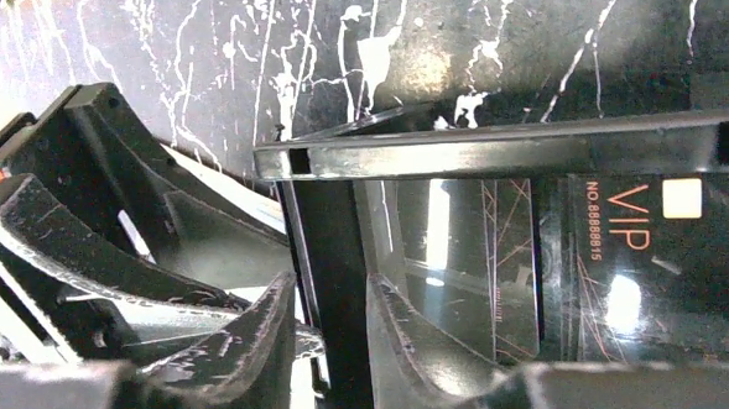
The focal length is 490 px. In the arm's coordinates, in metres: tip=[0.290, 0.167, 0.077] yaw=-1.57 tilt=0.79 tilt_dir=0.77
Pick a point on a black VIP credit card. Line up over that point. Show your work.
Black VIP credit card: at (651, 248)
Spot straight below the gripper: (423, 228)
Offset right in the image ≈ 0.079 m
Offset up in the image ≈ 0.013 m, ignoring height (the point only appears below the landing spot because of the viewpoint)
Image right, in the arm's axes = (cos(yaw), sin(yaw)) = (cos(-1.57), sin(-1.57)) = (0.001, -1.000)
Image up, in the arm's axes = (-sin(yaw), cos(yaw)) = (1.000, 0.001)
Move = offset right × image right + offset up × image up = 0.079 × (0.001, -1.000) + 0.013 × (1.000, 0.001) = (0.013, -0.079) m
Goal = tip + move = (0.290, 0.167) + (0.013, -0.079) = (0.303, 0.088) m
Length of the move = √(0.013² + (-0.079)²) = 0.080 m
Lined up before the move (within 0.02 m)? 0.080 ≥ 0.02, so no
